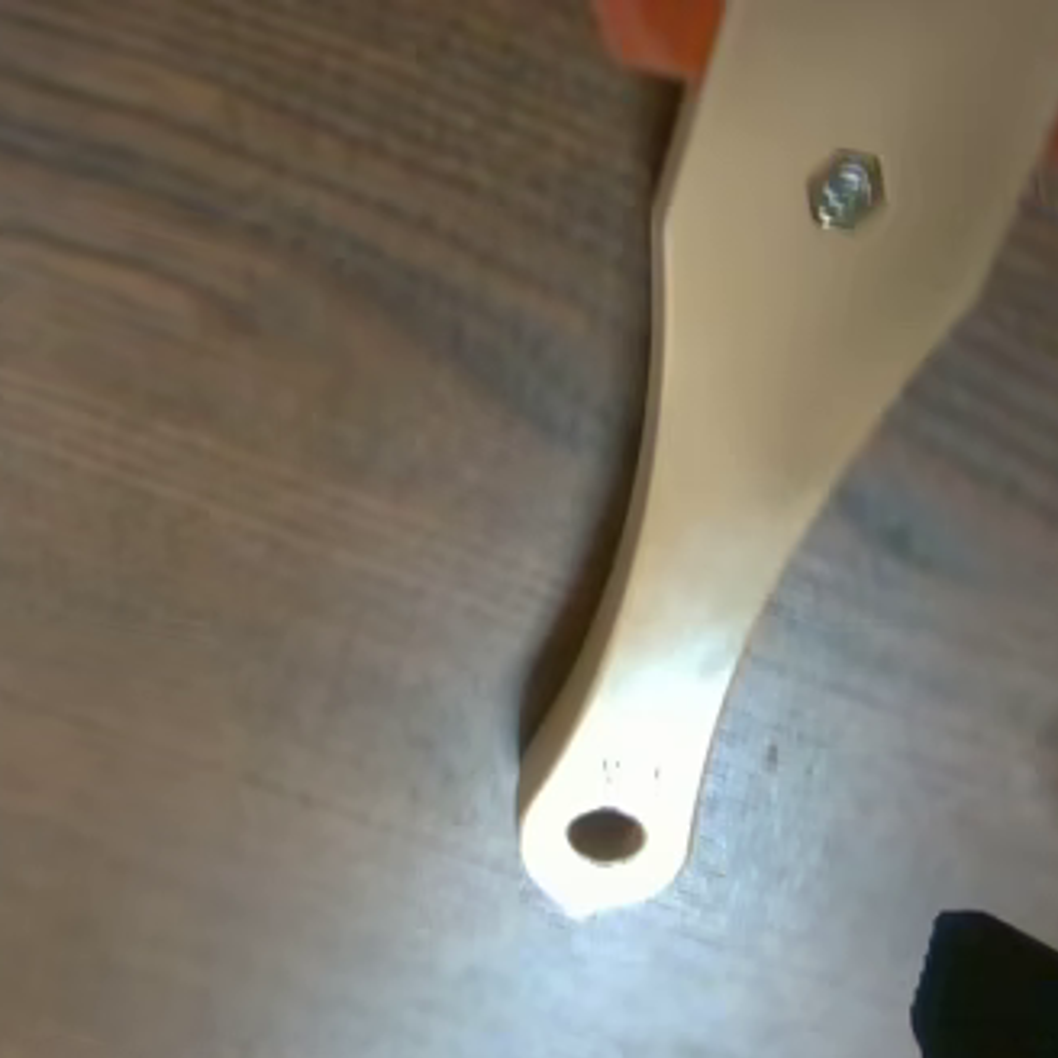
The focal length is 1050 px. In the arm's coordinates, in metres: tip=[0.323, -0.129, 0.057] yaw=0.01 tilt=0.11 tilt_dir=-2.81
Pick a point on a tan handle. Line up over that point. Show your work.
Tan handle: pixel (908, 91)
Spot straight below the gripper: (456, 613)
Error right in the image ≈ 0.044 m
Error up in the image ≈ 0.071 m
Image right, in the arm's axes = (cos(yaw), sin(yaw)) = (cos(0.01), sin(0.01)) = (1.000, 0.010)
Image up, in the arm's axes = (-sin(yaw), cos(yaw)) = (-0.010, 1.000)
Move = error right × image right + error up × image up = 0.044 × (1.000, 0.010) + 0.071 × (-0.010, 1.000) = (0.043, 0.071) m
New position = tip + move = (0.323, -0.129) + (0.043, 0.071) = (0.366, -0.058) m
Distance to move = √(0.043² + 0.071²) = 0.083 m
Lined up already (within 0.02 m)? 0.083 ≥ 0.02, so no
